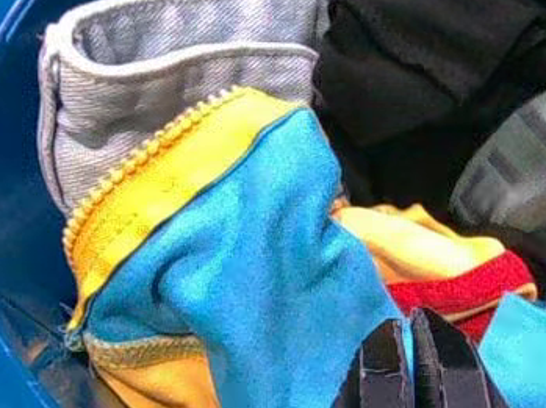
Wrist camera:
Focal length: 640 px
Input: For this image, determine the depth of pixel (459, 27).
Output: approximately 17.3 cm
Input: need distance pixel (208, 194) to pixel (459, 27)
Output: approximately 8.4 cm
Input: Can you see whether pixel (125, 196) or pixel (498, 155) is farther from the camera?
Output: pixel (498, 155)
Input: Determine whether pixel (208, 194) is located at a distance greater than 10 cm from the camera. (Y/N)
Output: Y
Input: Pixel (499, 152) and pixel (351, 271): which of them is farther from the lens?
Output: pixel (499, 152)
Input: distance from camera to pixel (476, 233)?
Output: approximately 19.0 cm
